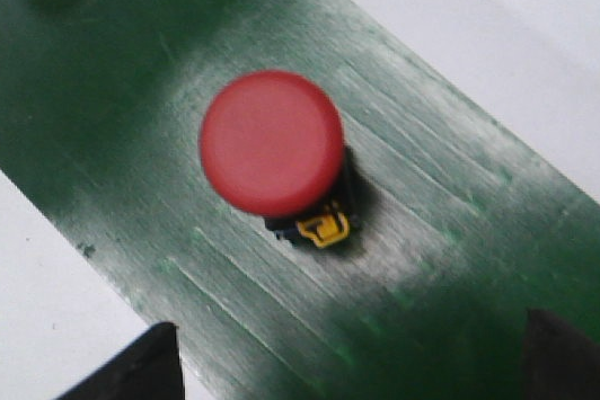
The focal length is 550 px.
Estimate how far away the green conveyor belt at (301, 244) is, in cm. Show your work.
Real size ≈ 14.2 cm
Endpoints: (197, 371), (439, 77)
Size in pixels = sqrt((439 - 197)^2 + (371 - 77)^2) = 381 px
Depth = focal length * real size / size in pixels = 550 * 14.2 / 381 = 20.5 cm
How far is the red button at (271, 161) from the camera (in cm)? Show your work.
Real size ≈ 3.8 cm
Endpoints: (271, 70), (271, 216)
Size in pixels = 216 - 70 = 146 px
Depth = focal length * real size / size in pixels = 550 * 3.8 / 146 = 14.3 cm
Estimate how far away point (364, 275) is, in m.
0.204
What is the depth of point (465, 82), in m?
0.281
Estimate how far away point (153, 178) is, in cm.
21.8
